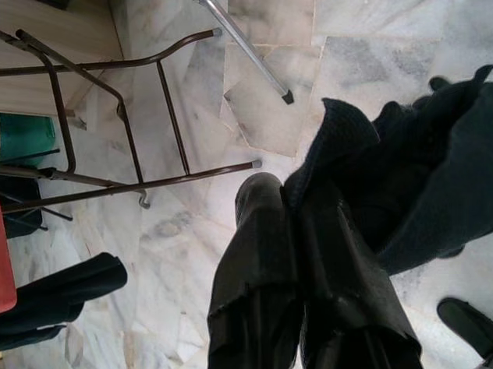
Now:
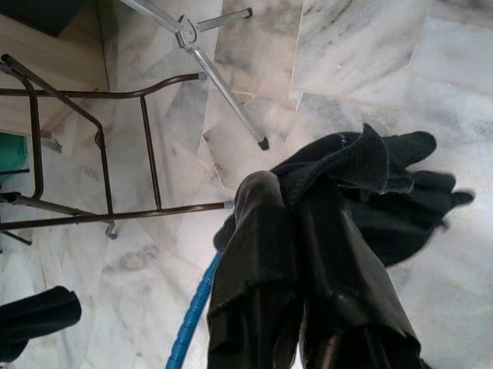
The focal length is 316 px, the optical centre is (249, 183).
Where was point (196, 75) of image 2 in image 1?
[211, 32]
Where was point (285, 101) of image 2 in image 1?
[308, 48]
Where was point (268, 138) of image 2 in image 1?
[293, 90]
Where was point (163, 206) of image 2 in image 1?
[191, 171]
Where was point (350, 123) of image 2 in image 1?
[381, 63]
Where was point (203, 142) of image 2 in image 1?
[224, 102]
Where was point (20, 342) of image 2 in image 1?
[77, 304]
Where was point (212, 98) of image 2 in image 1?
[230, 55]
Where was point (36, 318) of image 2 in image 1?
[87, 283]
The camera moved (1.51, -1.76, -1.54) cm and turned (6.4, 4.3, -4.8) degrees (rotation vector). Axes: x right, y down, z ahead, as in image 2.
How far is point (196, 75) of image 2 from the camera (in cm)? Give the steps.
Match in image 1: (211, 32)
Lens distortion: small
With the camera's turn undone = (211, 32) rotated by (-6.4, -4.3, 4.8) degrees = (200, 69)
Shift in y = 69 - 75 = -6 px, too small to triangulate
Depth ≈ 101.5 cm
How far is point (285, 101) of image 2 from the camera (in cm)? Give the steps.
Match in image 1: (308, 48)
Lens distortion: small
With the camera's turn undone = (308, 48) rotated by (-6.4, -4.3, 4.8) degrees = (291, 93)
Shift in y = 93 - 101 = -8 px, too small to triangulate
Depth ≈ 88.4 cm
